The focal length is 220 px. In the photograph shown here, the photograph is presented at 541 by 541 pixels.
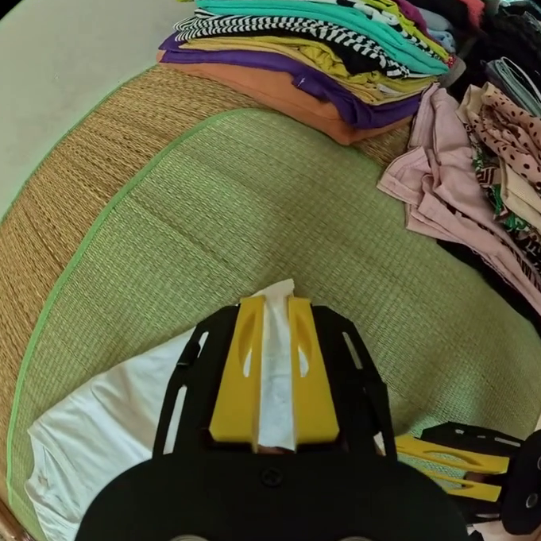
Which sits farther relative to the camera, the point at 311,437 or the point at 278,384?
the point at 278,384

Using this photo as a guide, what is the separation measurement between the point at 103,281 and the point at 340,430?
25.4cm

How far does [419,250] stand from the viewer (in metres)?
0.218

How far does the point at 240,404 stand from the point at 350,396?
0.038 m

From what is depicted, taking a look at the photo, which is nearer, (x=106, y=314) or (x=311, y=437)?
(x=311, y=437)

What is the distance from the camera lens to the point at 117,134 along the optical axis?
0.871 ft

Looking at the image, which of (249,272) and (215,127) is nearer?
(249,272)

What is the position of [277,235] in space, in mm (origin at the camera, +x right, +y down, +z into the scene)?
(7, -34, 217)

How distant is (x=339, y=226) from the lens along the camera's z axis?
22.2cm

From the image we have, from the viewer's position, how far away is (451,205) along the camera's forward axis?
0.201 m

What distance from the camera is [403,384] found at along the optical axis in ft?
0.586

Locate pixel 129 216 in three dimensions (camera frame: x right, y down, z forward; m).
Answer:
(-0.157, -0.066, 0.223)

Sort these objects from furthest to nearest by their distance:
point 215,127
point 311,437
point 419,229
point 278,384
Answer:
point 215,127 → point 419,229 → point 278,384 → point 311,437

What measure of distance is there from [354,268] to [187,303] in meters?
0.163

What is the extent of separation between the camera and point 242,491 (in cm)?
3.5

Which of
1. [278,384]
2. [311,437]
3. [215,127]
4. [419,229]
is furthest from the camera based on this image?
[215,127]

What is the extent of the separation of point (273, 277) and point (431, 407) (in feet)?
0.720

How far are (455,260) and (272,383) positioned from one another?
25.5 centimetres

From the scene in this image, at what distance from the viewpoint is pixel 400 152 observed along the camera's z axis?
259mm

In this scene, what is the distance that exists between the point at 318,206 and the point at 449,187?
0.159 m

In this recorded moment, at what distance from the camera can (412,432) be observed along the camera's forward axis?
16.2cm

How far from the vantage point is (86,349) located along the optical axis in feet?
0.598

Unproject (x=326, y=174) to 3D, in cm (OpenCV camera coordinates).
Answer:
(6.1, -11.0, 23.9)
